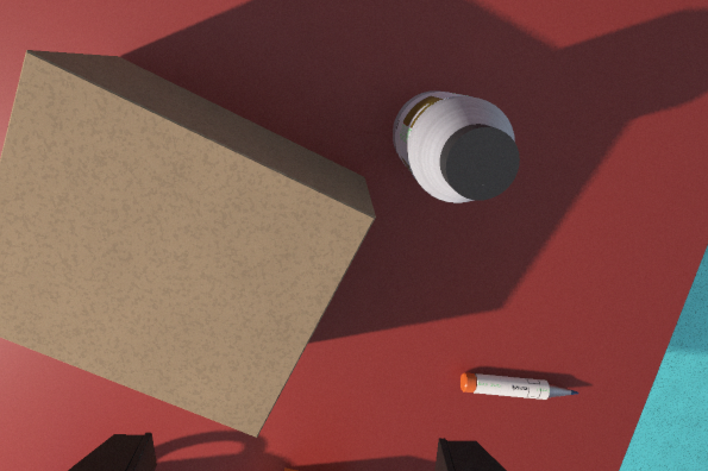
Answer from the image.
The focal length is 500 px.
How much further along its pointing direction must the tool tip go to reach the level of the box at [160, 238]?

106 mm

What's the lateral misalignment of the marker relative to the jaws?

141 mm right

Fingers closer to the bottle or point [559, 252]?

The bottle

Say whether the box at [160, 238] is left of the gripper.

Yes

In the tool frame, what's the up-or-down component of the offset to the box at [160, 238] from the tool axis?

28 mm up

need to line up on point [277, 92], how much each way

23 mm left / 87 mm up

Work out how far the marker is from the camera's viewpoint.

361 mm

How far ahead along the tool axis is point [277, 92] from the TCP?

204 mm

